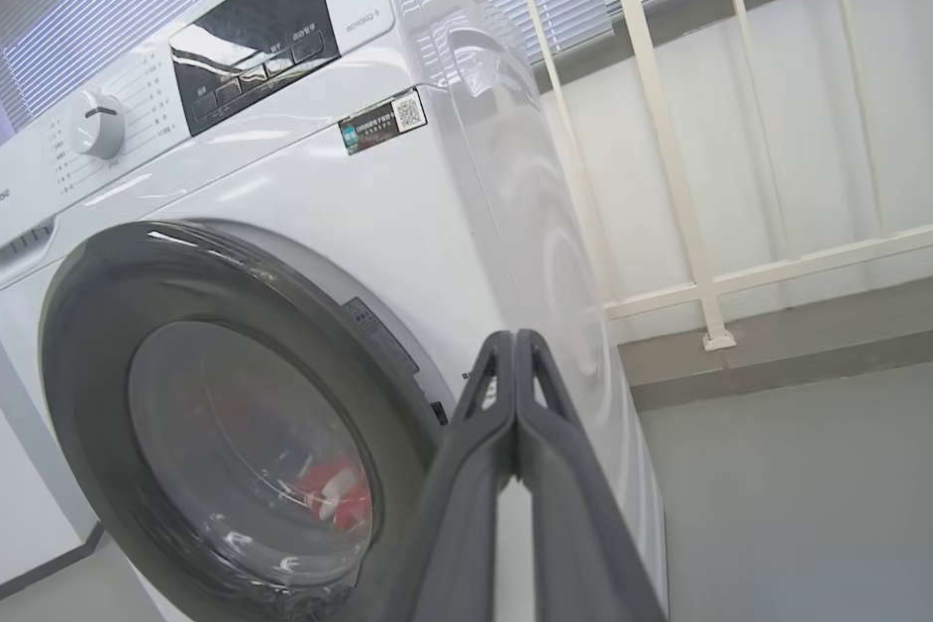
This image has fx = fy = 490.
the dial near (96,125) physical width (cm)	4.5
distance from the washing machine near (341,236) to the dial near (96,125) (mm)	210
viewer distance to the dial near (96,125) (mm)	365
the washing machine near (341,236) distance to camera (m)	0.363
